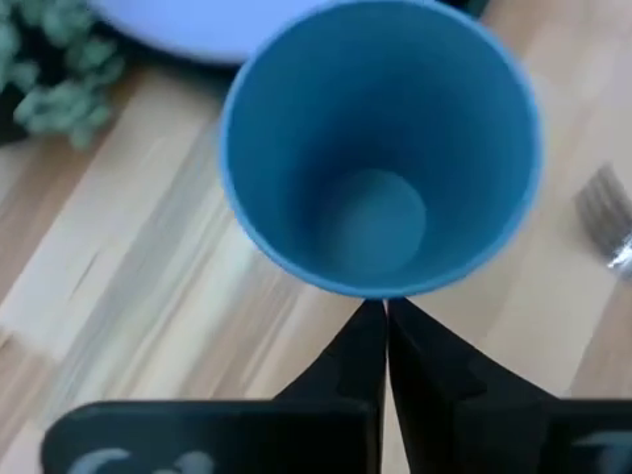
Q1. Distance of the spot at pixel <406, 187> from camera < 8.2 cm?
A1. No.

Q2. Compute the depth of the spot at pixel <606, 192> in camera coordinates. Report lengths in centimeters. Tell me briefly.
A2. Somewhere near 19.9 cm.

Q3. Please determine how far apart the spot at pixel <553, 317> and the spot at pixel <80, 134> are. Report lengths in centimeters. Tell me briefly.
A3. Around 23.9 cm, point to point.

